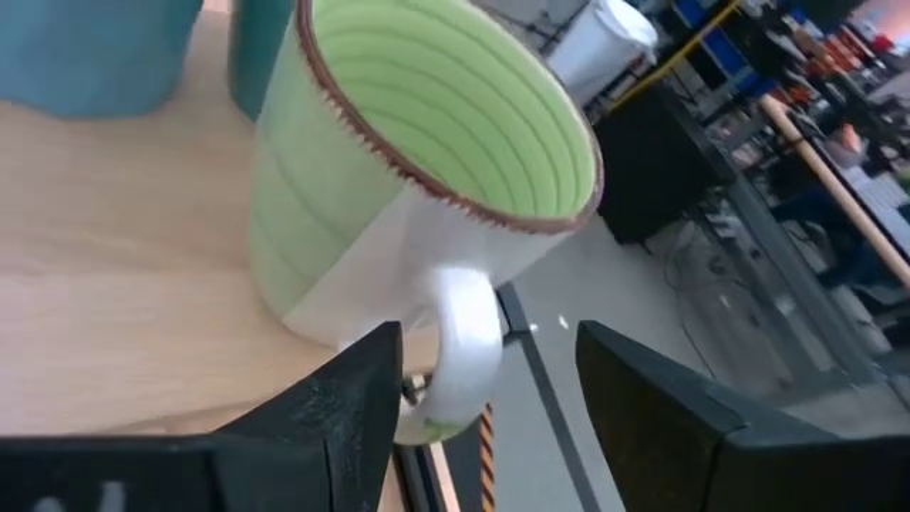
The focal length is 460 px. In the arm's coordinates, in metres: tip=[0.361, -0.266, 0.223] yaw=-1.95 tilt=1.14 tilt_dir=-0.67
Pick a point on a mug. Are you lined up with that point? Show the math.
Mug: at (413, 175)
Spot straight below the gripper: (495, 335)
Gap right in the image ≈ -0.033 m
Gap up in the image ≈ 0.019 m
Image right, in the arm's axes = (cos(yaw), sin(yaw)) = (cos(-1.95), sin(-1.95)) = (-0.370, -0.929)
Image up, in the arm's axes = (-sin(yaw), cos(yaw)) = (0.929, -0.370)
Move = gap right · image right + gap up · image up = -0.033 · (-0.370, -0.929) + 0.019 · (0.929, -0.370) = (0.030, 0.024) m
Target = tip + move = (0.361, -0.266) + (0.030, 0.024) = (0.391, -0.242) m
Length of the move = √(0.030² + 0.024²) = 0.038 m
Lined up (within 0.02 m)? 0.038 ≥ 0.02, so no
